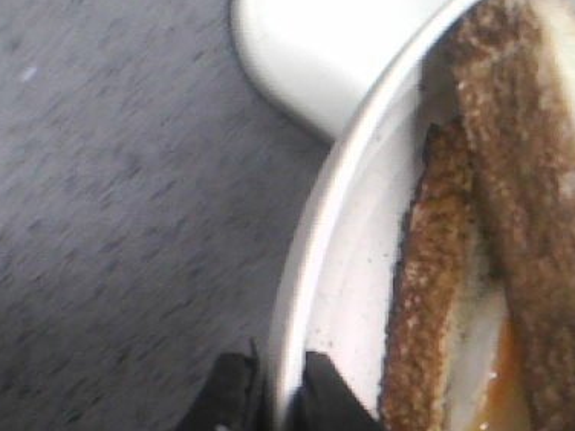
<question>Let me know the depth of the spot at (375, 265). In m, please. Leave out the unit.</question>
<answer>0.157</answer>
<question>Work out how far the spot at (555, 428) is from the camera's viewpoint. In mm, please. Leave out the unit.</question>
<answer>135</answer>
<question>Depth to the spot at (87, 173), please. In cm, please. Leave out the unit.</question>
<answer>23.4</answer>
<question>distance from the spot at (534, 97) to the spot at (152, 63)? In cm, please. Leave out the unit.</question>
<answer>15.2</answer>
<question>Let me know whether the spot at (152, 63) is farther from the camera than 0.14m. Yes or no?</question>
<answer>Yes.</answer>
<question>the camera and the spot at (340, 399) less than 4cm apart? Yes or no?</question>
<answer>No.</answer>
